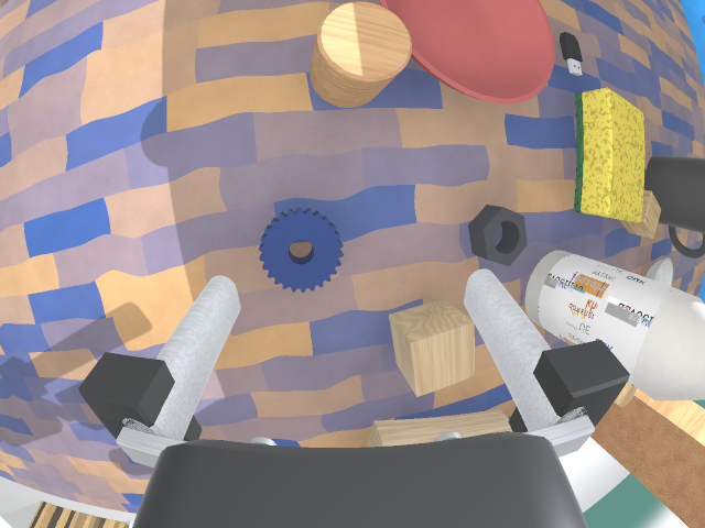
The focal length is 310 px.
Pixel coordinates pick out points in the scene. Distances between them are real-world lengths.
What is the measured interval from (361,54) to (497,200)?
0.406 ft

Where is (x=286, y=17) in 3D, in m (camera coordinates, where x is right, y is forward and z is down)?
(-0.036, 0.128, -0.135)

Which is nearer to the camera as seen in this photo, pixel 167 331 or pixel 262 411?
pixel 167 331

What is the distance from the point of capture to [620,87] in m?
0.178

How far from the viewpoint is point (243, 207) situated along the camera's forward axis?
15.0 centimetres

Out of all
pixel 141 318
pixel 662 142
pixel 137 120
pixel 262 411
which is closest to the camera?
pixel 137 120

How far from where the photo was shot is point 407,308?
0.182 metres

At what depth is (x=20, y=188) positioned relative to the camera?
112 millimetres

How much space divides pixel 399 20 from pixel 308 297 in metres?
0.145

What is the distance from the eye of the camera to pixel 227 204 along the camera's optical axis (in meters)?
0.148

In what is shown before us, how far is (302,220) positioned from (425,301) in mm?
91

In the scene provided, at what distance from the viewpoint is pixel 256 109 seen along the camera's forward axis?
0.139m

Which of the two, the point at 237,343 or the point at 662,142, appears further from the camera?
the point at 662,142

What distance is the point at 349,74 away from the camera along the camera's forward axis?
10.2 centimetres

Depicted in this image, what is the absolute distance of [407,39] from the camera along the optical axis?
101 millimetres

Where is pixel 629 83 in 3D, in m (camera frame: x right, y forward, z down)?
(0.275, 0.179, -0.180)

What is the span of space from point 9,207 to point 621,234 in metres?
0.499
